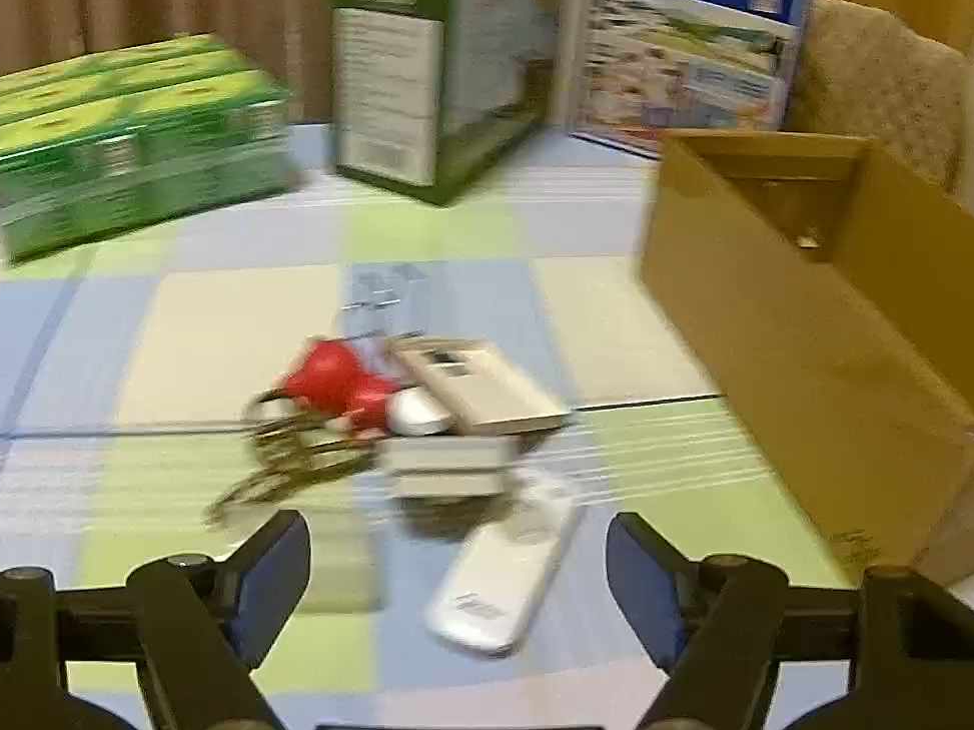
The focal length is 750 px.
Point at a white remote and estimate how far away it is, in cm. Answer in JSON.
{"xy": [507, 581], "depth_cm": 34.2}
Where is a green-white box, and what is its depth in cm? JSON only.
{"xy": [441, 68], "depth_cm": 57.4}
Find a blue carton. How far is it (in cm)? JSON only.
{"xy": [692, 28], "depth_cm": 67.3}
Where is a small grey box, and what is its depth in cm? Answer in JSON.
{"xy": [449, 459], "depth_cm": 35.2}
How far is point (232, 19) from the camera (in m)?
1.413
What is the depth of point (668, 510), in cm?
40.2
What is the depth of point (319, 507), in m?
0.384
